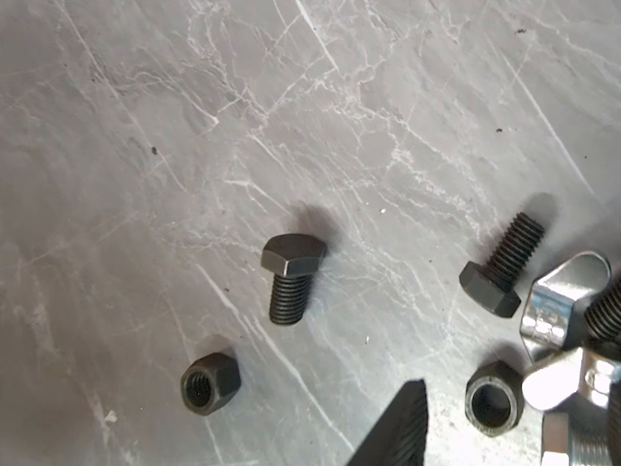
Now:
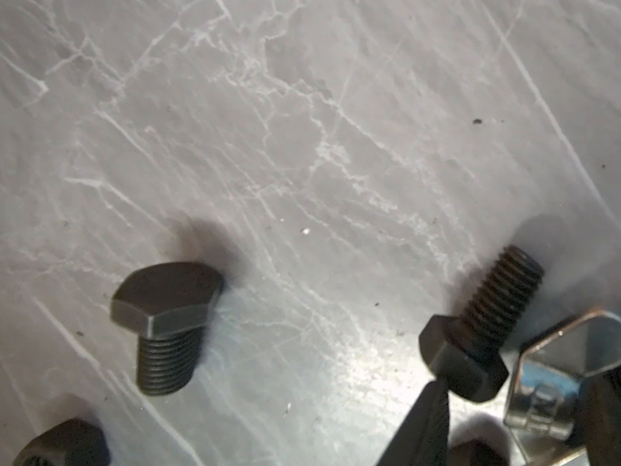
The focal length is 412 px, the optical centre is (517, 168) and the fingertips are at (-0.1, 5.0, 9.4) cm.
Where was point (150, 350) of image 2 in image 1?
[282, 287]
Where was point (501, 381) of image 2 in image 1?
[516, 306]
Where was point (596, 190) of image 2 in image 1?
[581, 173]
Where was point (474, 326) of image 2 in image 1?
[497, 264]
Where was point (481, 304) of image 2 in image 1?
[503, 252]
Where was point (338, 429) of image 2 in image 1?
[402, 355]
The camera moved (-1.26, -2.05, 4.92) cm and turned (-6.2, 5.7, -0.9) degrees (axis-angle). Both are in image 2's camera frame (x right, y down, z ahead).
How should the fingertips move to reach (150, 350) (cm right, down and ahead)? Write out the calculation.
Match in image 1: (282, 287)
Lens distortion: small
With the camera's turn undone = (282, 287) rotated by (6.2, -5.7, 0.9) degrees = (230, 242)
Shift in y = 242 - 350 = -108 px
Pixels from centre = 242 - 168 = 74 px
Depth = (focal length * move down - pixels from centre * move ahead) / shift = (412 * (-2.05) - 74 * 4.92) / (-108) = (-844.6 - 364.08) / (-108) = -1208.68 / (-108) = 11.2 cm
Right of the camera ~ -10.0 cm
Down from the camera ~ 4.7 cm
Offset = (right, down, depth) - fingertips = (-10.0, 4.7, 11.2) - (-0.1, 5.0, 9.4) = (-9.9, -0.3, 1.8) cm
Between the fingers? no
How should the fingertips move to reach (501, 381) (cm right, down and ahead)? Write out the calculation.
Match in image 1: (516, 306)
Lens distortion: small
With the camera's turn undone = (516, 306) rotated by (6.2, -5.7, 0.9) degrees = (474, 258)
Shift in y = 258 - 381 = -123 px
Pixels from centre = 258 - 168 = 90 px
Depth = (focal length * move down - pixels from centre * move ahead) / shift = (412 * (-2.05) - 90 * 4.92) / (-123) = (-844.6 - 442.8) / (-123) = -1287.4 / (-123) = 10.5 cm
Right of the camera ~ -0.4 cm
Down from the camera ~ 5.1 cm
Offset = (right, down, depth) - fingertips = (-0.4, 5.1, 10.5) - (-0.1, 5.0, 9.4) = (-0.3, 0.1, 1.1) cm
Between the fingers? maybe
